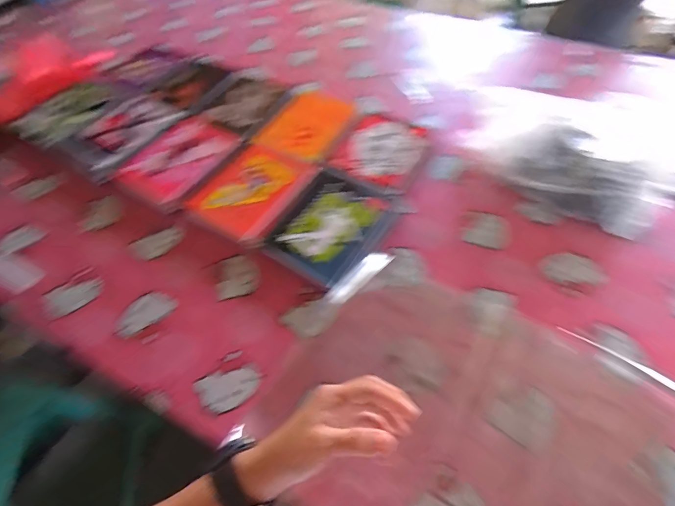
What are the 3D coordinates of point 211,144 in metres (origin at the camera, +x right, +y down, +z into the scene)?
(-0.270, -0.232, 0.809)

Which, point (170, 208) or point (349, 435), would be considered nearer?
point (349, 435)

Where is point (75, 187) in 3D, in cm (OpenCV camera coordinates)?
(-52.5, -13.1, 75.9)

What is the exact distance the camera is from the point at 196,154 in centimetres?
79.0

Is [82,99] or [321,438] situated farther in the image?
[82,99]

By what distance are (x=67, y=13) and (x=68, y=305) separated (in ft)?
3.967

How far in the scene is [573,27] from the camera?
5.274 ft

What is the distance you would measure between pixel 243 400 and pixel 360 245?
29.1 centimetres

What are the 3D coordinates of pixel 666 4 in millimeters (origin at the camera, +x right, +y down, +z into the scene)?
(1554, -1177, 1788)

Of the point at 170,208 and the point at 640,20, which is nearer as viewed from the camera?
the point at 170,208

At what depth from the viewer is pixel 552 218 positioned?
0.662 metres

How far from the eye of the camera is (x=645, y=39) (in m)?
1.894

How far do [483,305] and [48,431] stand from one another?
1.276 meters

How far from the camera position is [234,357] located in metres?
0.553

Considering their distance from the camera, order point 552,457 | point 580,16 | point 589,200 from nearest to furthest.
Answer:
1. point 552,457
2. point 589,200
3. point 580,16

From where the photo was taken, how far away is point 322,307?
0.581 m

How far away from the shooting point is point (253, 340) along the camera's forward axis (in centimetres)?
56.5

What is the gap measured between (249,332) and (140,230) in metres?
0.320

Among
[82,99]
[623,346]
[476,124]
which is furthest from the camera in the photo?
[82,99]

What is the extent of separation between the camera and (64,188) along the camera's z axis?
77.7cm

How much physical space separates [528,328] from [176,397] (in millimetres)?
502

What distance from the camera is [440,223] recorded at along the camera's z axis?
0.674m

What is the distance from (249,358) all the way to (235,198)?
30.3 centimetres
